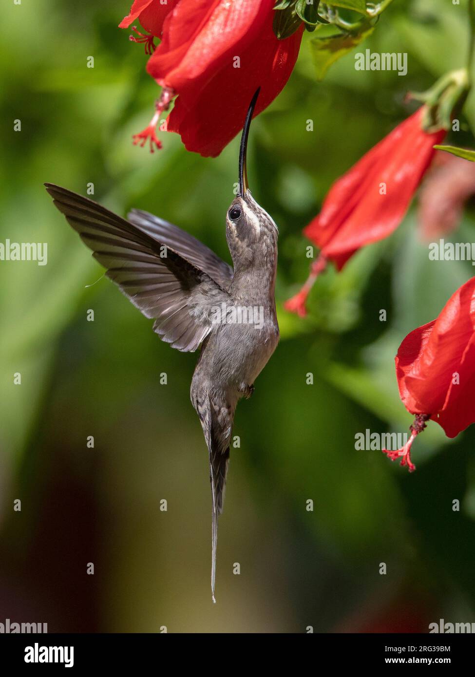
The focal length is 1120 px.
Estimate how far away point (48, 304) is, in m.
0.422
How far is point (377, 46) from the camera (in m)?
0.379
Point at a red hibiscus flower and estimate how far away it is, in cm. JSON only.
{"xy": [370, 197], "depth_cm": 34.4}
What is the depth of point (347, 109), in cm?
39.5
